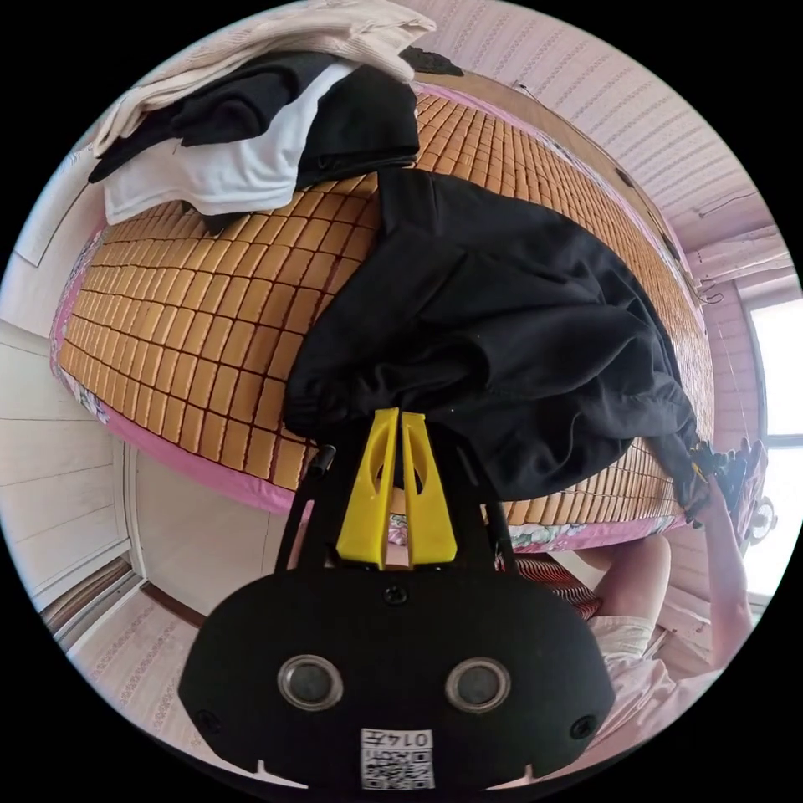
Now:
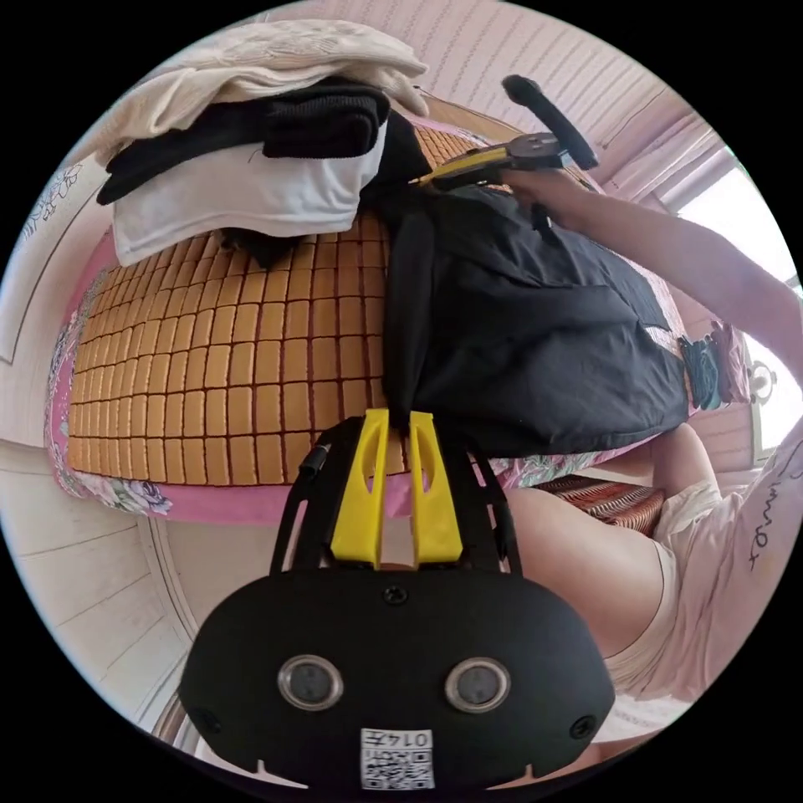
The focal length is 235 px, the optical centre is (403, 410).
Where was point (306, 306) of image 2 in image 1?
[225, 282]
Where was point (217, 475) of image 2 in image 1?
[129, 410]
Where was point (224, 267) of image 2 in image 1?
[192, 228]
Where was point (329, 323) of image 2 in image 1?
[235, 304]
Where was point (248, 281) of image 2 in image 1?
[198, 247]
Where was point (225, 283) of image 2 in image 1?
[186, 244]
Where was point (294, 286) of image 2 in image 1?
[227, 259]
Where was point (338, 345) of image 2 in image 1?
[232, 329]
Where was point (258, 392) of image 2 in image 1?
[165, 354]
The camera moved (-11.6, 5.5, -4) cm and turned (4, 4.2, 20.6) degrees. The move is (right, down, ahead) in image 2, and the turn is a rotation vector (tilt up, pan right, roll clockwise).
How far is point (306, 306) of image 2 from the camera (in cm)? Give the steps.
Same point in image 1: (225, 282)
Lens distortion: too large to triangulate
Depth ≈ 19.4 cm
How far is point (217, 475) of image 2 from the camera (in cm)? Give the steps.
Same point in image 1: (129, 410)
Lens distortion: too large to triangulate
Depth ≈ 15.2 cm
